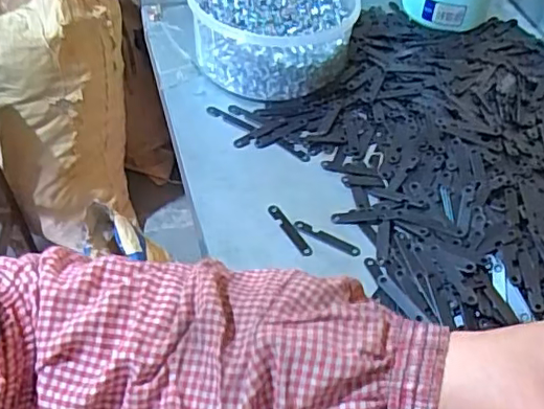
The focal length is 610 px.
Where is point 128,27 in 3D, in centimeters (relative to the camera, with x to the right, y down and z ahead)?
(-34.0, -41.8, 148.8)

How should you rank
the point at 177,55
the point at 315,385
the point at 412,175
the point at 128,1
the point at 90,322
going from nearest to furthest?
the point at 315,385
the point at 90,322
the point at 412,175
the point at 177,55
the point at 128,1

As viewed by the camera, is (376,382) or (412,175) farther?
(412,175)

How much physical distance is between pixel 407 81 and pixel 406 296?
23.7cm

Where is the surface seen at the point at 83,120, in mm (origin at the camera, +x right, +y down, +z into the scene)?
(-381, -168, 1263)

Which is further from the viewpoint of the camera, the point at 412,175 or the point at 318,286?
the point at 412,175

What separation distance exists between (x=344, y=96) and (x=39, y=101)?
0.82 meters

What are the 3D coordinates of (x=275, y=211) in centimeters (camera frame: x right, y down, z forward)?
(0.3, 0.6, 45.5)

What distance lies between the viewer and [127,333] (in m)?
0.31

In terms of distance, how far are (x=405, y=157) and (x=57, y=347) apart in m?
0.30

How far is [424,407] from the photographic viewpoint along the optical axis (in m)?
0.29

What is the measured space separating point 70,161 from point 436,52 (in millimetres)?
901

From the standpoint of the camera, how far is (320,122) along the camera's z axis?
528 millimetres

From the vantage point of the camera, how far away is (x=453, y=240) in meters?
0.43

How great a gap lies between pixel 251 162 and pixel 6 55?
81.6cm

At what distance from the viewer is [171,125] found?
529 millimetres

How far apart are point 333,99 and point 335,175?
9.2 centimetres

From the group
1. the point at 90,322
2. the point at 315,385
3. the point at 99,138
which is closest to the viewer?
the point at 315,385

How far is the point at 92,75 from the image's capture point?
1215 mm

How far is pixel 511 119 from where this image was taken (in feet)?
1.70

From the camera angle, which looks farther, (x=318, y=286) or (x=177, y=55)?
(x=177, y=55)

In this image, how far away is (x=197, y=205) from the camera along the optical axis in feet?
1.52

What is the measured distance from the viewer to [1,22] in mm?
1129
